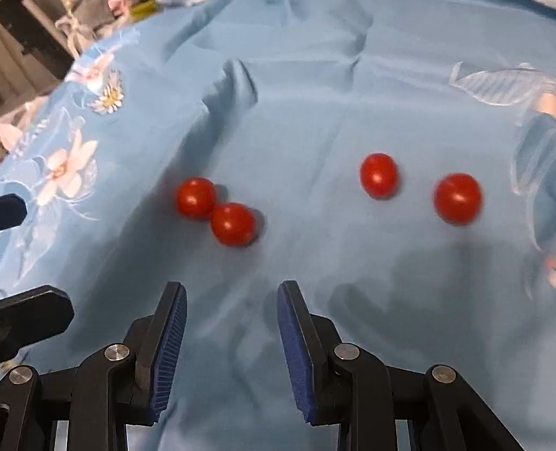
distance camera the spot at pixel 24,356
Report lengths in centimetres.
The depth is 17.5 cm.

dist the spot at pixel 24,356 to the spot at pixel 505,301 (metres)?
The distance is about 0.317 m.

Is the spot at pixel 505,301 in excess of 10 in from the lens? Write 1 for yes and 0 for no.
0

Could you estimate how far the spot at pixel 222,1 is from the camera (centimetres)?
Somewhere near 40.4 cm.

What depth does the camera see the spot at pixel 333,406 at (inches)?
It's 2.7 in away.

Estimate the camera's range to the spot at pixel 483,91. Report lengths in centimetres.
Roughly 21.5 cm.

